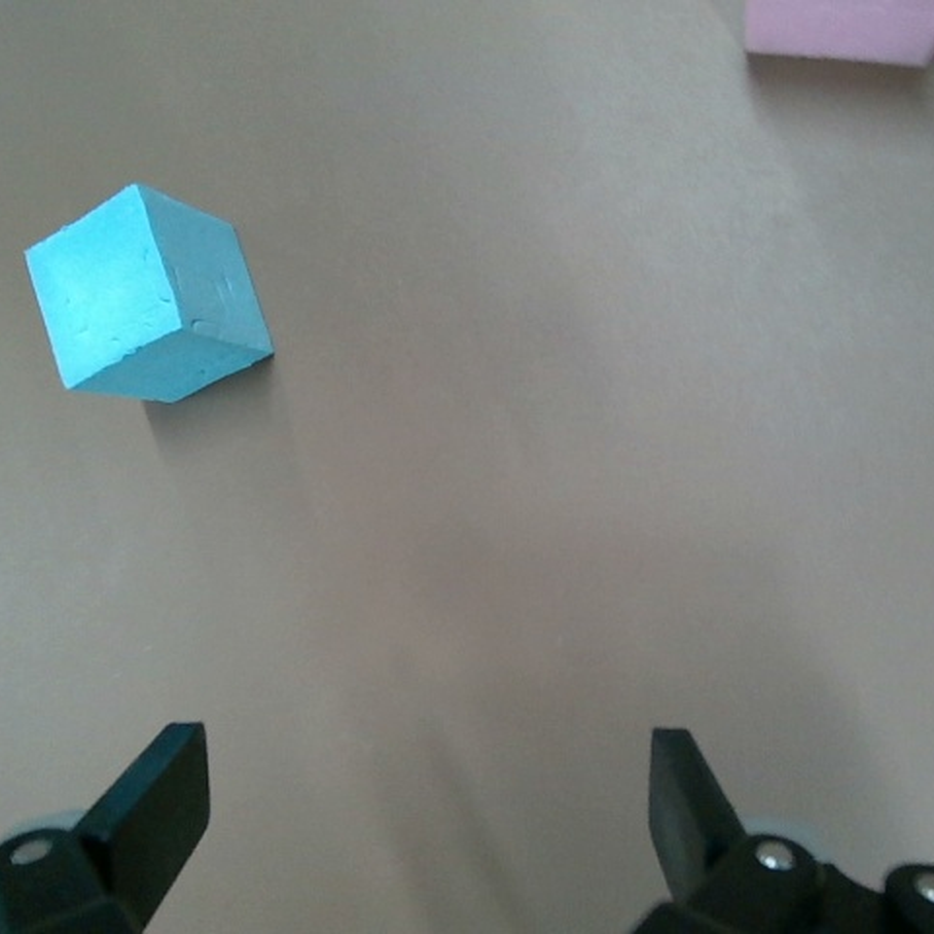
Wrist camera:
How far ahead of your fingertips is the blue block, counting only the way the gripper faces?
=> roughly 130 mm
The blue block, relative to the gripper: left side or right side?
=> left
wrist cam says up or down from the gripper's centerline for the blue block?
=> up
